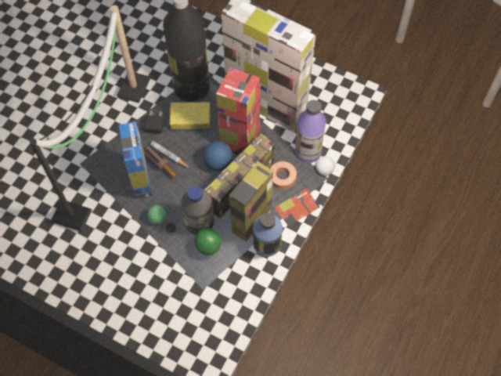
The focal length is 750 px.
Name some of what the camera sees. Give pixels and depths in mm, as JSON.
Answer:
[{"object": "bottle", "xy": [187, 51], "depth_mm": 1599}]

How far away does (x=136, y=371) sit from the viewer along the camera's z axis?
1445 mm

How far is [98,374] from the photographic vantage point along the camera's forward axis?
1.819 m

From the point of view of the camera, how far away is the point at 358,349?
2130mm

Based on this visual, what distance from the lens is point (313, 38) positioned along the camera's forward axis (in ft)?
4.879

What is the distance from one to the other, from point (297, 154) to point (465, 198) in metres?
0.880

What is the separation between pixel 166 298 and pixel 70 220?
10.82 inches

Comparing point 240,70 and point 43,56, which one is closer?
point 240,70

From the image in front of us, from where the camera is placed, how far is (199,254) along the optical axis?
1593 mm

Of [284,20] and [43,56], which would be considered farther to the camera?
[43,56]

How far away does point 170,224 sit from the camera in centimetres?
162.2

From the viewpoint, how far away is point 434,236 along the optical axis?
90.04 inches

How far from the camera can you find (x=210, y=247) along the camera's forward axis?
1.549 meters

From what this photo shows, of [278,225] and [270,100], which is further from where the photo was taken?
[270,100]

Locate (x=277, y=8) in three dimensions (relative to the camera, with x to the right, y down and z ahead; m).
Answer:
(0.098, -0.649, 2.699)

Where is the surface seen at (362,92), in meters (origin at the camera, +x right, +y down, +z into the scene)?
(0.266, -0.226, 1.779)

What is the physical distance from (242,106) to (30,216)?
0.532 m

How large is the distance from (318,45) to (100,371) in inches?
55.33
